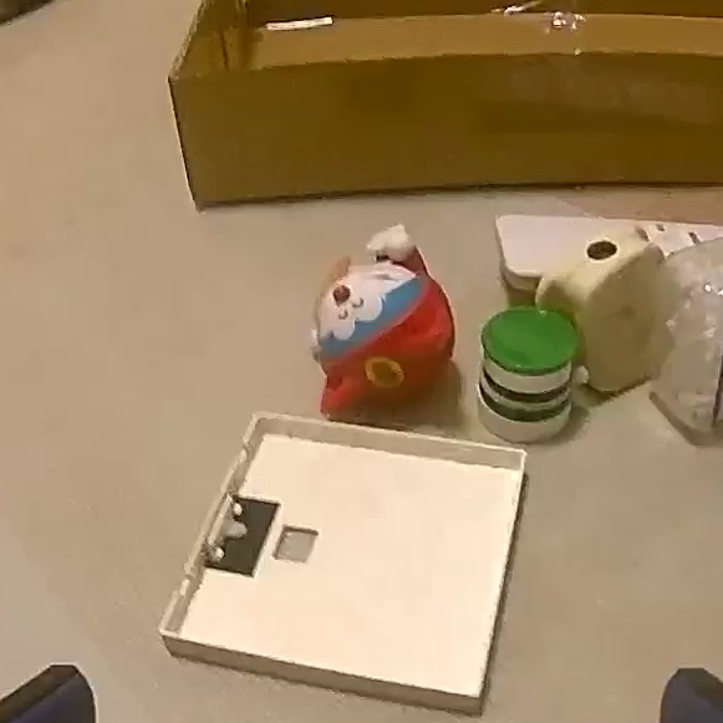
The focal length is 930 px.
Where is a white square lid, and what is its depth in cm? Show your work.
Position in the image: (350, 563)
Opposite edges: (203, 527), (508, 584)
Span in pixels = sqrt((508 - 203)^2 + (584 - 527)^2) = 310 px
Actual span ≈ 9.1 cm
Distance = focal length * actual span / span in pixels = 930 * 9.1 / 310 = 27.3 cm
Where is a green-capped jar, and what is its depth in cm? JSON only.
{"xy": [528, 373], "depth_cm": 27.4}
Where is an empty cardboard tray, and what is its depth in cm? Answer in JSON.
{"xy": [549, 128], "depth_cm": 36.4}
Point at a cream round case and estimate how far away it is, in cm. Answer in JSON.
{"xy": [609, 304], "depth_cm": 28.0}
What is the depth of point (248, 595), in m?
0.258
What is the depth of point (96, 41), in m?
0.551
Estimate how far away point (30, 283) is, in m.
0.369
